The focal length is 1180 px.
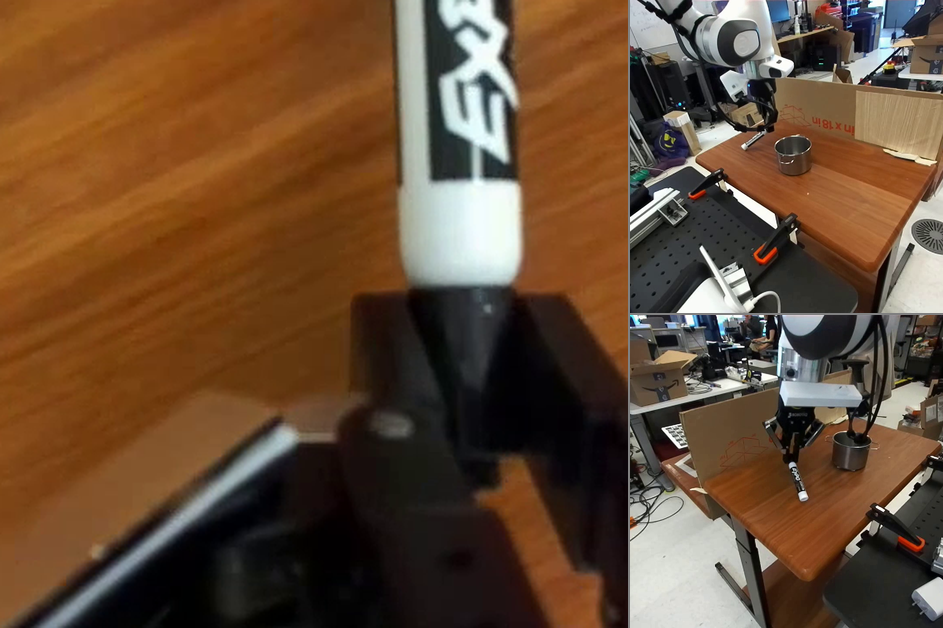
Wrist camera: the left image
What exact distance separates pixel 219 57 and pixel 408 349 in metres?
0.07

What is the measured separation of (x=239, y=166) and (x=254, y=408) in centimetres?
7.8

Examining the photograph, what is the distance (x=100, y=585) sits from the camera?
0.10 metres

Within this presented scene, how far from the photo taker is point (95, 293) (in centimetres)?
20.3

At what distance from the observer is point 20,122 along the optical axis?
189 millimetres

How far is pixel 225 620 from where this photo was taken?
12.0 cm

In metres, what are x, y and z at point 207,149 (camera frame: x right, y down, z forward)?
(-0.018, -0.028, 0.197)

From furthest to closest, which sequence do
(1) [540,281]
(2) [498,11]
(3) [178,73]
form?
1. (1) [540,281]
2. (3) [178,73]
3. (2) [498,11]

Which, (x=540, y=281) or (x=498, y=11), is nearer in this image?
(x=498, y=11)

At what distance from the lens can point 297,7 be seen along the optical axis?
0.19 metres

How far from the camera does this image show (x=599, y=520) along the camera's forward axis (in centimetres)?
13.9

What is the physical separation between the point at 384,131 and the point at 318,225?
20 millimetres

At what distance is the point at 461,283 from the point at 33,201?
74 millimetres

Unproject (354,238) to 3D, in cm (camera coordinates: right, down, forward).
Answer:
(0.7, -1.3, 20.8)

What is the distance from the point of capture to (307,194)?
203 millimetres

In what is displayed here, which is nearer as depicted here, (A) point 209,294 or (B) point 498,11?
(B) point 498,11

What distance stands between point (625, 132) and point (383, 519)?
12.3 centimetres

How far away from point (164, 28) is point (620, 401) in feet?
0.31

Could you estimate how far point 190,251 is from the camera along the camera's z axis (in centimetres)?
20.4

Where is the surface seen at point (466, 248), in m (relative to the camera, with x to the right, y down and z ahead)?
(0.021, -0.009, 0.164)

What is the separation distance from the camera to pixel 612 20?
19.9 cm

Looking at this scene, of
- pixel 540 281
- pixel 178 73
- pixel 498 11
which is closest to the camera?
pixel 498 11
